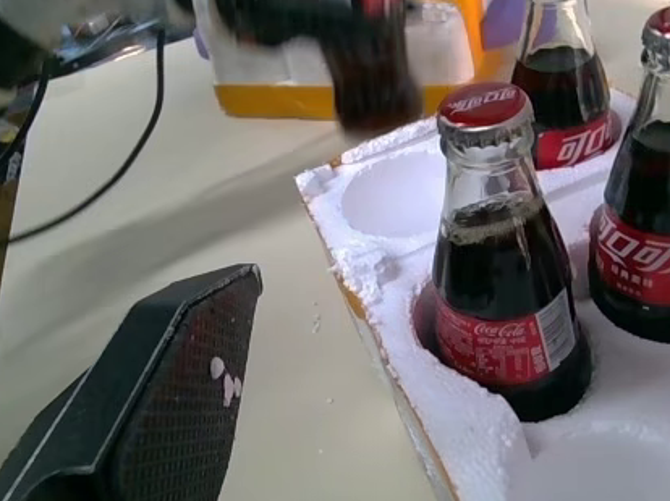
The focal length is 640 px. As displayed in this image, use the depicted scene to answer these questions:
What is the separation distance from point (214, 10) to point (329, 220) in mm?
125

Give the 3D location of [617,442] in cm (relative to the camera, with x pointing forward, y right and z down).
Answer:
(21.3, 9.8, 6.6)

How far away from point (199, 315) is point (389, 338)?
0.17 m

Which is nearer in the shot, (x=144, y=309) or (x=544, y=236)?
(x=144, y=309)

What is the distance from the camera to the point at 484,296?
209 millimetres

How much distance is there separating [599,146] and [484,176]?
0.13 m

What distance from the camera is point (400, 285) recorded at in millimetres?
265

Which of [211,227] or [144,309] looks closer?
[144,309]

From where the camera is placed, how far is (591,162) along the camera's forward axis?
290 millimetres

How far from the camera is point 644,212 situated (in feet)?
0.71

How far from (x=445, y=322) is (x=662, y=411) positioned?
0.271ft

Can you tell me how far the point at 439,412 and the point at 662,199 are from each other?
0.11 metres

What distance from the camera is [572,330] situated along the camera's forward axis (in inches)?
8.69

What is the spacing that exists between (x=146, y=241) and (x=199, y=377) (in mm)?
423

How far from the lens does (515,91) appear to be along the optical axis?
0.19 meters

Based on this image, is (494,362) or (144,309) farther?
(494,362)

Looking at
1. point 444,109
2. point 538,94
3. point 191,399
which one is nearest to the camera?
point 191,399

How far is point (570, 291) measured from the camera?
215 mm

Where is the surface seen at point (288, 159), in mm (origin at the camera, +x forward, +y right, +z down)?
(528, -37, -74)

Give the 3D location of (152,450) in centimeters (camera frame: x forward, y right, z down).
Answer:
(6.5, -1.8, 2.0)

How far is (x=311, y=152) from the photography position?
1.730 feet

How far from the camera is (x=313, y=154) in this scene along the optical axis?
525 millimetres

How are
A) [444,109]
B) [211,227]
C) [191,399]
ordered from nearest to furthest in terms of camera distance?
[191,399], [444,109], [211,227]
